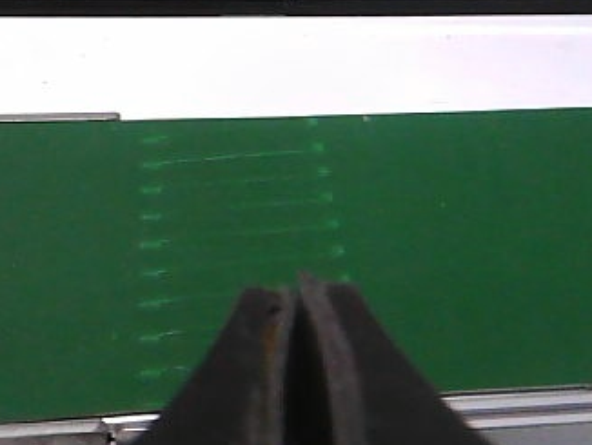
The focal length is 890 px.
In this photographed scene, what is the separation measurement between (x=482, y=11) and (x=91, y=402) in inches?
16.21

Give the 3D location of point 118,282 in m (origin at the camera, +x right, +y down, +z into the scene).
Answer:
(-0.067, 0.022, 0.339)

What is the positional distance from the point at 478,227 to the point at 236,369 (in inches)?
11.35

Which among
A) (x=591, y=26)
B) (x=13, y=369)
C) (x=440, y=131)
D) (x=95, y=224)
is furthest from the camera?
(x=591, y=26)

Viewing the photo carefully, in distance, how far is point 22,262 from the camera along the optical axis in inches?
13.48

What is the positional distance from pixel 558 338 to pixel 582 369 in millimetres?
14

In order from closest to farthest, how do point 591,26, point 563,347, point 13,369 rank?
point 13,369 < point 563,347 < point 591,26

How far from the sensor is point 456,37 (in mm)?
580

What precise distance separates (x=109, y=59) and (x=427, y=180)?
0.24m

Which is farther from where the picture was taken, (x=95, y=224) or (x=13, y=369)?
(x=95, y=224)

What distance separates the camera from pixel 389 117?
0.41 m

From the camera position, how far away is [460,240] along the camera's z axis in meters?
0.36

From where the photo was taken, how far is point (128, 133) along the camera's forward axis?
1.292 ft

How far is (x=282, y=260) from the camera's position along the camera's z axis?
35.2cm

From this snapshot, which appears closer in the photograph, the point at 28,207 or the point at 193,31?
the point at 28,207

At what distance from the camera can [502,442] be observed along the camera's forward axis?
38.0 cm

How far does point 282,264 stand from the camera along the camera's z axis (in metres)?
0.35

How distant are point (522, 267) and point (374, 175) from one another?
7.4 cm

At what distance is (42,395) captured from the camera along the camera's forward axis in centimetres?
30.5

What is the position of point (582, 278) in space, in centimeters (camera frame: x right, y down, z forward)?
(11.2, 2.2, 35.4)

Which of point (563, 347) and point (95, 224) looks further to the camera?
point (95, 224)

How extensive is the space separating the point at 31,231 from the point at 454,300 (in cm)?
16.7

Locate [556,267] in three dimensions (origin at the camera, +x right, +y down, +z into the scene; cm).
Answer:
(10.3, 1.8, 35.7)
